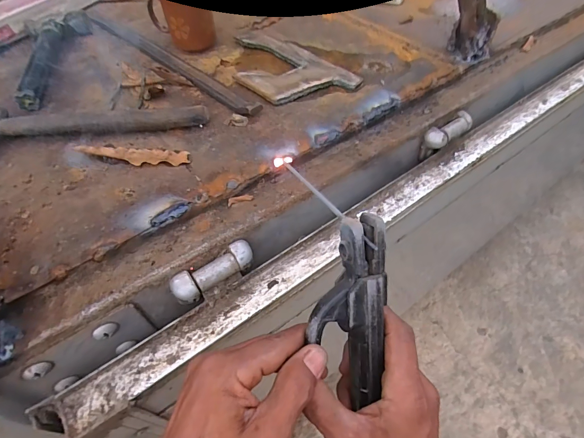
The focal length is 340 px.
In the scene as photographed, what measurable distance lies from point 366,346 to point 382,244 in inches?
3.06

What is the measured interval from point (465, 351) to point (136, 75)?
5.087 ft

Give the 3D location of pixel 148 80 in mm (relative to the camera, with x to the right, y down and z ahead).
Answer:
(-215, -207, 504)

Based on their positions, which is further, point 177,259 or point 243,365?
point 177,259

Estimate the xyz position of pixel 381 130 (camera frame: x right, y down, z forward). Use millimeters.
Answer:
(118, -116, 444)

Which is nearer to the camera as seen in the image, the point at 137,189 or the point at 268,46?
the point at 137,189

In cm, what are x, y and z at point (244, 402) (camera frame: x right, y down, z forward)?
(-2.7, 10.6, 19.6)

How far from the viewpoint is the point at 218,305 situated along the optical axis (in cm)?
35.0

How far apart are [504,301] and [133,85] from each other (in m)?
1.711

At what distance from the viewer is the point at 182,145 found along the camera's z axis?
1.355 ft

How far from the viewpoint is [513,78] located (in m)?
0.527

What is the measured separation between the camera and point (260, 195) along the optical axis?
14.86 inches

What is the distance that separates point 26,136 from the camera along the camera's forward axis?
422mm

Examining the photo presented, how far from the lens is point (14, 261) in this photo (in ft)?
1.033

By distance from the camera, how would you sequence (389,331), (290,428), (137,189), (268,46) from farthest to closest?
(268,46)
(137,189)
(389,331)
(290,428)

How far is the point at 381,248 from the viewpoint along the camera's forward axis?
0.758ft

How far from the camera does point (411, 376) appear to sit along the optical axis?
0.766 ft

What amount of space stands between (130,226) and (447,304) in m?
1.556

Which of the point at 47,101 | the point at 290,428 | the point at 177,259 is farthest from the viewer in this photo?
the point at 47,101

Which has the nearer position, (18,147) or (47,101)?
(18,147)

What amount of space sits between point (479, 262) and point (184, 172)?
1710mm

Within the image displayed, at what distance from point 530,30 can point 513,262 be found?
1.428 metres

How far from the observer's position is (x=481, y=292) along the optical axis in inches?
62.27
